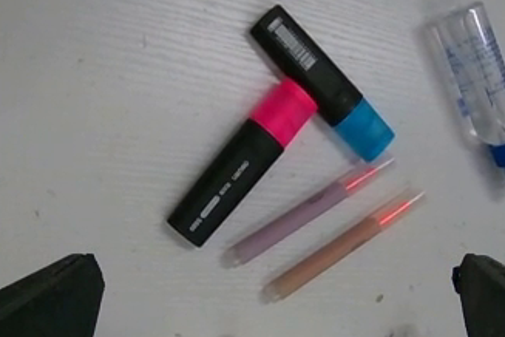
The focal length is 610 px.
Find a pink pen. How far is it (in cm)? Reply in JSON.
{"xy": [340, 189], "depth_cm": 36.3}
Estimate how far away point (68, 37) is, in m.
0.304
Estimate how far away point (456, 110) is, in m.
0.401
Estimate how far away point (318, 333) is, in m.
0.370
